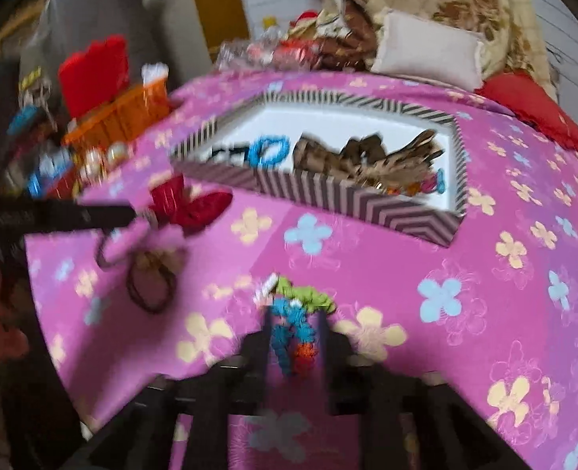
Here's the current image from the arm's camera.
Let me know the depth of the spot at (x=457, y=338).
4.8 in
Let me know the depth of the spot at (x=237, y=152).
11.7 in
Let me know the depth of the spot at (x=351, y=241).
7.4 in
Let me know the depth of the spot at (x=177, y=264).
7.9 in
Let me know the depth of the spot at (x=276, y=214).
8.7 in
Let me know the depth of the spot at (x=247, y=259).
7.6 in
